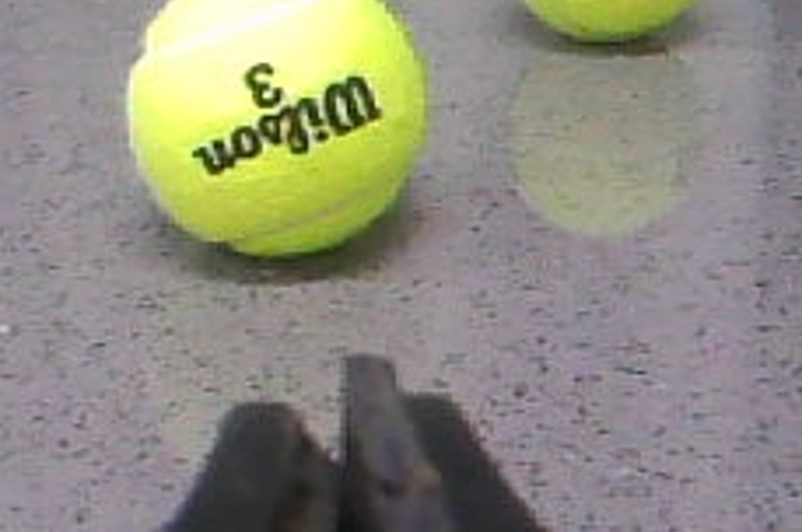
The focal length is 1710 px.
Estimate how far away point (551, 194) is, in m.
0.43
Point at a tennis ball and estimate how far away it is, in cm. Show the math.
Position in the image: (278, 92)
Edges: (127, 106), (425, 106)
Size in the image = 425 - 127 = 298 px
Actual size ≈ 6.6 cm
Depth = focal length · actual size / size in the image = 1710 · 6.6 / 298 = 37.9 cm
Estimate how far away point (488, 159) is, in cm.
45.3
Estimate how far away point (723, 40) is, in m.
0.55
